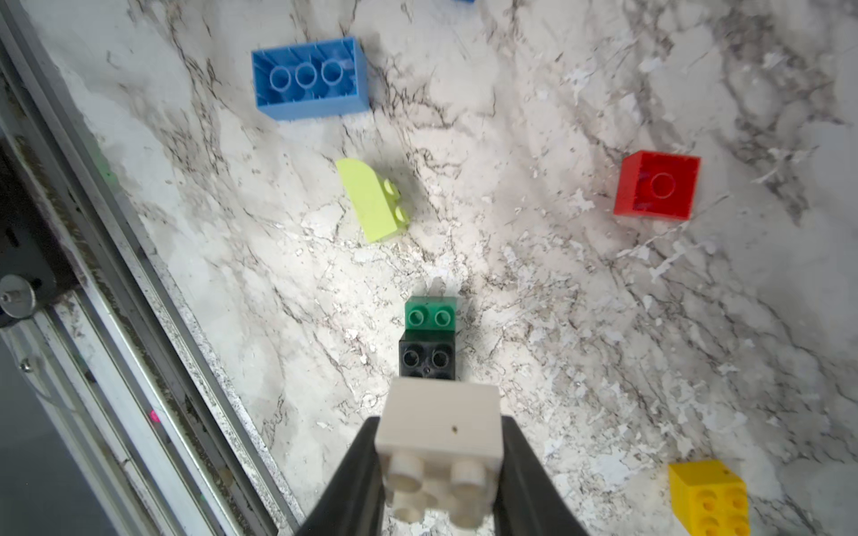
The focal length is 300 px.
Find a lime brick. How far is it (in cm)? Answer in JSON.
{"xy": [374, 204], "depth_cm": 16.9}
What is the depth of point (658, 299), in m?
0.19
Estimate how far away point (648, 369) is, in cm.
19.3
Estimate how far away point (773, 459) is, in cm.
19.1
